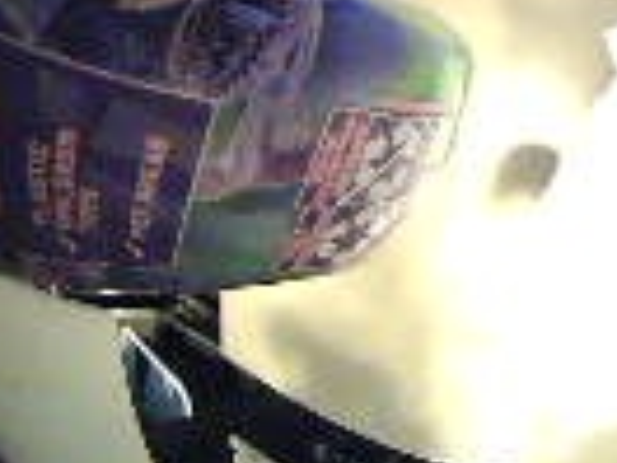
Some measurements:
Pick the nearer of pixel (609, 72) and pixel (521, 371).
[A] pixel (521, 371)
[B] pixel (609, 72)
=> [B]
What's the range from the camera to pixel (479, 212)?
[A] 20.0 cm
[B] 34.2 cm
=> [B]
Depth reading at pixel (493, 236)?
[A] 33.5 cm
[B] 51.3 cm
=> [A]
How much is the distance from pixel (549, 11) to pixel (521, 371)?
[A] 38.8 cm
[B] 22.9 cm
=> [A]
